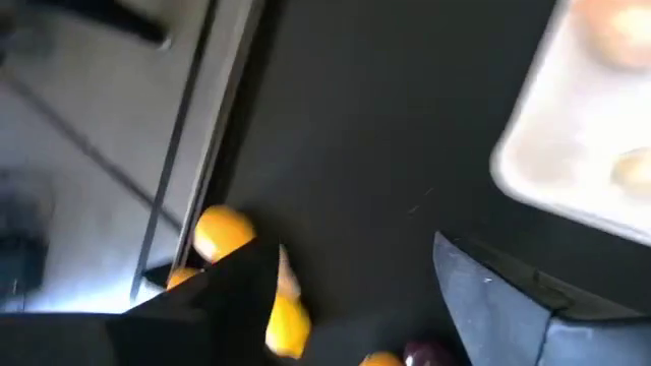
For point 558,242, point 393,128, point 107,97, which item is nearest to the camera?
point 558,242

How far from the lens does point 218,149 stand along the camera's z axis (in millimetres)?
385

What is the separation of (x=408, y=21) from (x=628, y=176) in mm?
204

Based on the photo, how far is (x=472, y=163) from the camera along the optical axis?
0.914 feet

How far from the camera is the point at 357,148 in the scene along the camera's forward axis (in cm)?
32.4

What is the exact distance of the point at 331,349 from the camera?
14.18 inches

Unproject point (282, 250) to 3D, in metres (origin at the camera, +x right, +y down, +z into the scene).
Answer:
(-0.052, 0.073, 0.376)

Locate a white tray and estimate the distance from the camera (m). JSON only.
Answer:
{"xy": [550, 174], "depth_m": 0.246}

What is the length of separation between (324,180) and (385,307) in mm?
140

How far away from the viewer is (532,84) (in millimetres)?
240

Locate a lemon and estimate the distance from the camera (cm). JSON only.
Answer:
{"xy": [223, 233], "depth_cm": 36.4}

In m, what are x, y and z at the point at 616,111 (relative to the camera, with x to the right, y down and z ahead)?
(0.202, -0.053, 0.228)

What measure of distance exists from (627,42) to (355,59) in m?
0.198

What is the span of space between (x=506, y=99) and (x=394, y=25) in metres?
0.118

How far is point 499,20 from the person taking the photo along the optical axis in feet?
0.848

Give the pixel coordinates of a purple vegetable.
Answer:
(425, 355)

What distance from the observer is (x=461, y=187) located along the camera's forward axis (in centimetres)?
28.1

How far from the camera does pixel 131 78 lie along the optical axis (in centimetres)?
55.0

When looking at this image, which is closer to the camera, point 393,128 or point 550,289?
point 550,289

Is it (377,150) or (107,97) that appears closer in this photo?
(377,150)
